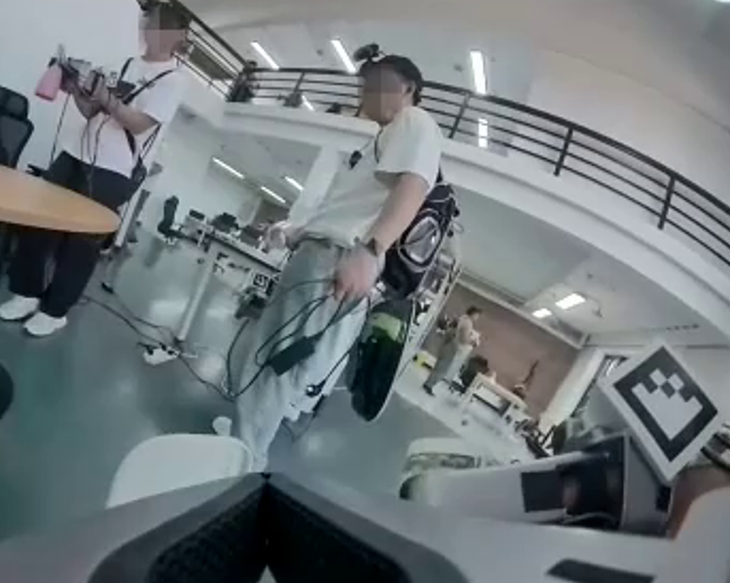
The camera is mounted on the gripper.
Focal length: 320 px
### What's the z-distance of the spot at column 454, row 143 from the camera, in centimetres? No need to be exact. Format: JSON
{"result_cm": 340}

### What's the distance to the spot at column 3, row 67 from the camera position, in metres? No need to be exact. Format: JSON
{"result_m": 1.11}

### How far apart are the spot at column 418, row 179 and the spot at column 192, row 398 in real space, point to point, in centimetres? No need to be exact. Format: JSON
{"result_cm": 130}

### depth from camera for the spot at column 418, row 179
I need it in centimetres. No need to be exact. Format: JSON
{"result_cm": 88}

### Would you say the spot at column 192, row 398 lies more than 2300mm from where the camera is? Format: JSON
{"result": false}

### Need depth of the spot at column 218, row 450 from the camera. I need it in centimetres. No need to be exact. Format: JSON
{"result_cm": 32}

